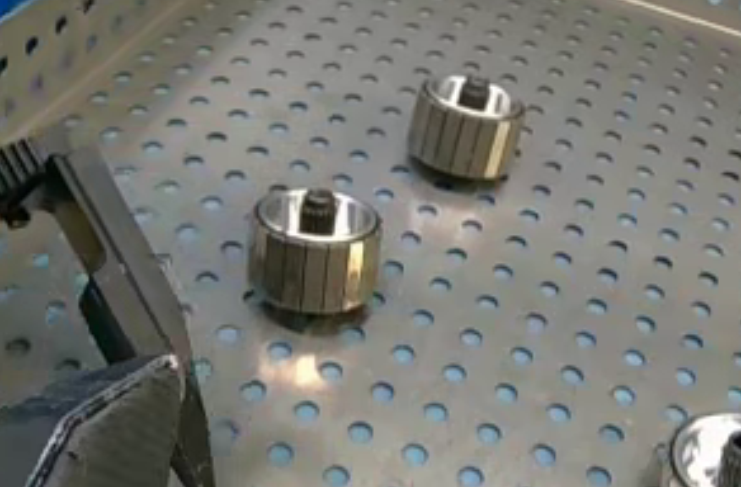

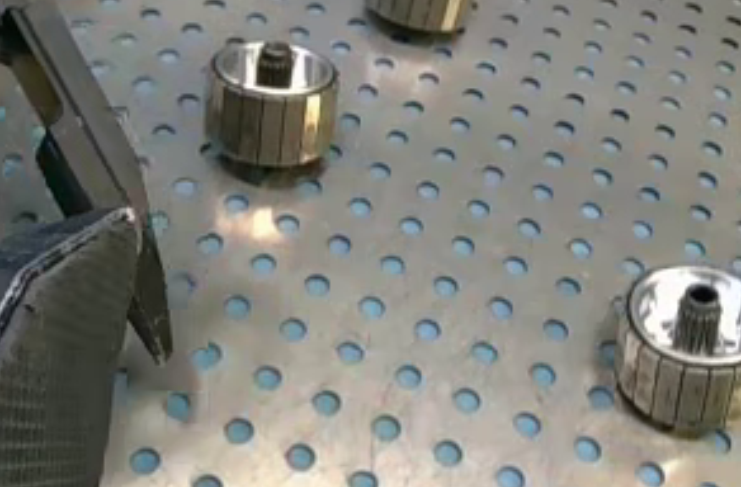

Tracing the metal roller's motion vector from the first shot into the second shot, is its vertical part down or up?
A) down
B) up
B

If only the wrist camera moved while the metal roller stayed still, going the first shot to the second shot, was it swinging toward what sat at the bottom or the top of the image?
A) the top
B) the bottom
B

